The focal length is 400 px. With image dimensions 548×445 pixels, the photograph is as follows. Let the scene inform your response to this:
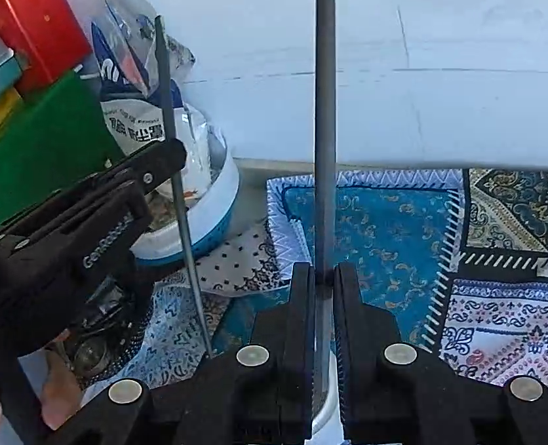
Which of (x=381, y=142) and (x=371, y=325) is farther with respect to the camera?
(x=381, y=142)

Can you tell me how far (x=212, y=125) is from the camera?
47.4cm

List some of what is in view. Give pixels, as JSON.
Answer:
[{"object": "grey rod-like utensil", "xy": [326, 104]}]

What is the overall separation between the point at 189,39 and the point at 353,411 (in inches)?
17.32

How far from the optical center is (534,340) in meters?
0.301

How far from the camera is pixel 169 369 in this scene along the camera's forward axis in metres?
0.430

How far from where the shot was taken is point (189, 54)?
1.226 feet

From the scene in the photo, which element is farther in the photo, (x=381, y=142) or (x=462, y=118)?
(x=381, y=142)

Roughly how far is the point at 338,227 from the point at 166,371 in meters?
0.264

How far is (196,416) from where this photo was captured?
67mm

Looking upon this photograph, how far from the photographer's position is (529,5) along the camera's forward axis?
0.768 ft

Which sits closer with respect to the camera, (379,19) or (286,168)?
(379,19)

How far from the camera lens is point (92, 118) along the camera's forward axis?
507 millimetres

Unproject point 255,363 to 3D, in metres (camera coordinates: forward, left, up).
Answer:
(0.081, 0.004, -0.029)

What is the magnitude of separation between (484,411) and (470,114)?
344mm

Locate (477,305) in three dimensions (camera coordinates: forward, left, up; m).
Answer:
(0.351, -0.193, -0.085)

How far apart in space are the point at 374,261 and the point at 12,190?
44.2cm

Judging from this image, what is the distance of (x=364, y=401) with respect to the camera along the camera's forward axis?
0.073 meters
